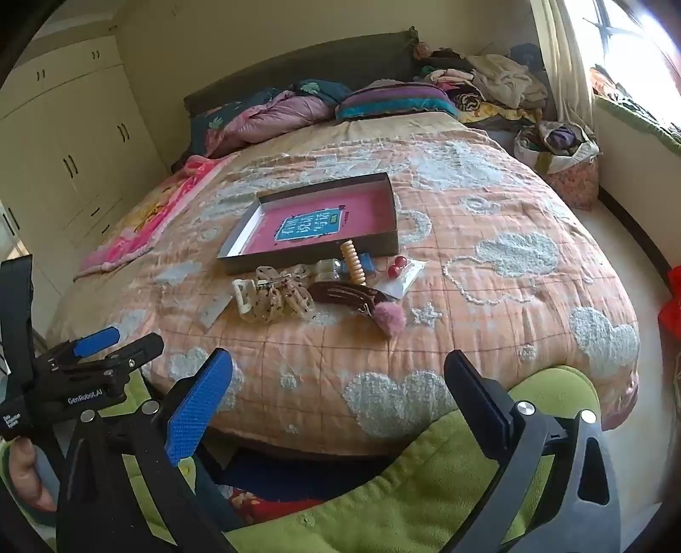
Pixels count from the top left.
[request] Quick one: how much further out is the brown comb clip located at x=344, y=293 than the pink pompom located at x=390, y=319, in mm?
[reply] 57
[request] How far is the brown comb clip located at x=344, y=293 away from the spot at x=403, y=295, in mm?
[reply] 75
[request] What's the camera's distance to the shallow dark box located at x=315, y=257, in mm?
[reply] 393
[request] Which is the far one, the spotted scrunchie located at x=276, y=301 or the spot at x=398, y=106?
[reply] spot at x=398, y=106
